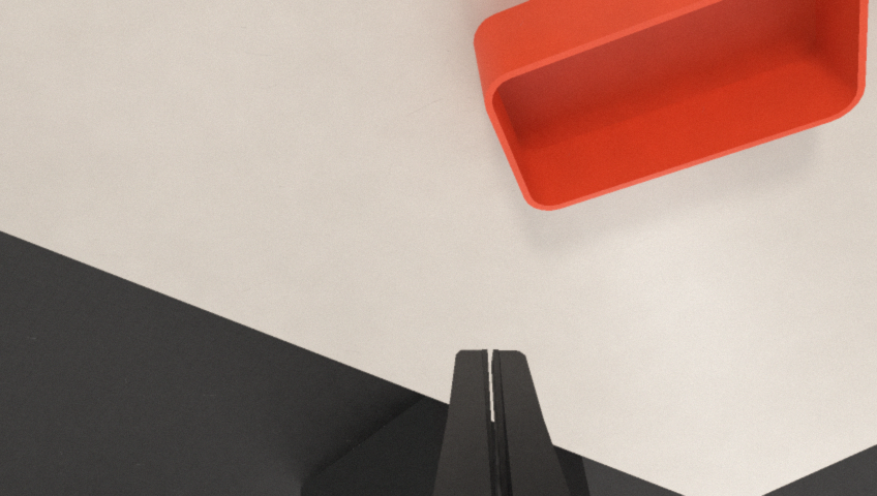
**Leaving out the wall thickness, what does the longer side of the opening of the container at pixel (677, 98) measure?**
17.2 cm.

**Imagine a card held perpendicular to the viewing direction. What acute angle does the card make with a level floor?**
47 deg.

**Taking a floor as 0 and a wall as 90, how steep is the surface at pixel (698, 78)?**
0 deg.

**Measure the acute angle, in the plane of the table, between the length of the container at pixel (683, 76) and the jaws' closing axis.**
23 deg.

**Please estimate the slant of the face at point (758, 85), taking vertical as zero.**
0 deg.

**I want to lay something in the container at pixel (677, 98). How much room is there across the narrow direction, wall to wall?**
9.1 cm.

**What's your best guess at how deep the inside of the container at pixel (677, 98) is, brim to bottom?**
5.0 cm.

